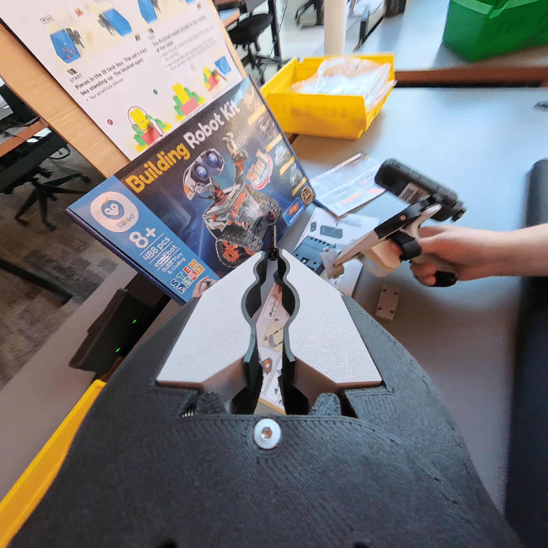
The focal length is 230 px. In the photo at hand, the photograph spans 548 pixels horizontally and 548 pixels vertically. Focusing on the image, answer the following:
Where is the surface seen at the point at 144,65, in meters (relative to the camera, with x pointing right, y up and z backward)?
(-0.184, 0.295, -0.325)

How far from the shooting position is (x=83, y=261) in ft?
5.34

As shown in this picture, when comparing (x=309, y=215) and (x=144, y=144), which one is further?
(x=309, y=215)

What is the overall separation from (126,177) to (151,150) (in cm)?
4.7

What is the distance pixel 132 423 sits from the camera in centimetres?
5.6

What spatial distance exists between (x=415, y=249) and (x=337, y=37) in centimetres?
90.1

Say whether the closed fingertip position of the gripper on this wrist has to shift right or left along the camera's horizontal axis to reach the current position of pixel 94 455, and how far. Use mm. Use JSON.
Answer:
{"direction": "left", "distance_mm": 39}

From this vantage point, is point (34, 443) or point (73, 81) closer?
point (73, 81)

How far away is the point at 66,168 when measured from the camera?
237.4 centimetres

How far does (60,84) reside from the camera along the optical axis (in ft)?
0.89

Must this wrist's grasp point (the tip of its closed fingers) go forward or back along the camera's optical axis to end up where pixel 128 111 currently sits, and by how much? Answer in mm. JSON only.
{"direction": "forward", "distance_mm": 167}

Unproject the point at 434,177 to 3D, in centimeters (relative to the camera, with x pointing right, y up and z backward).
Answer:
(32.5, 19.6, -46.5)

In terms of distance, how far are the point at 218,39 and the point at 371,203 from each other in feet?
1.31

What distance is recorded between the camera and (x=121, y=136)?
319mm

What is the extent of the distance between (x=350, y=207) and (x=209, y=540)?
483mm

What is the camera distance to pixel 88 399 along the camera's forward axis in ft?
0.84

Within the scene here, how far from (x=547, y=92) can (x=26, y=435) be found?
122.6cm

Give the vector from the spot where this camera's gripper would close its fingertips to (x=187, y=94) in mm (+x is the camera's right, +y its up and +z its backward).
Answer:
(-140, 278, -222)

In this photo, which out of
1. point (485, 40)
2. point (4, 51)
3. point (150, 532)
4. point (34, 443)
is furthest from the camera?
point (485, 40)

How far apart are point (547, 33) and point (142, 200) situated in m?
1.05

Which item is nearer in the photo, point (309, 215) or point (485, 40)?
point (309, 215)

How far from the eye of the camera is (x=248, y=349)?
0.241 ft

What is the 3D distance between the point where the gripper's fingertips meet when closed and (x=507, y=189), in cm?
51.7

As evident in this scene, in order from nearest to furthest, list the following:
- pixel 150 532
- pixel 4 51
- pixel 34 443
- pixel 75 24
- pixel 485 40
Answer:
pixel 150 532 → pixel 4 51 → pixel 75 24 → pixel 34 443 → pixel 485 40

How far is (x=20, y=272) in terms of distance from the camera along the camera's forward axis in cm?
140.7

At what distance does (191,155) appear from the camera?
0.31 meters

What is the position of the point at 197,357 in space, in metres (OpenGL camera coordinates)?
(-0.024, -0.026, -0.071)
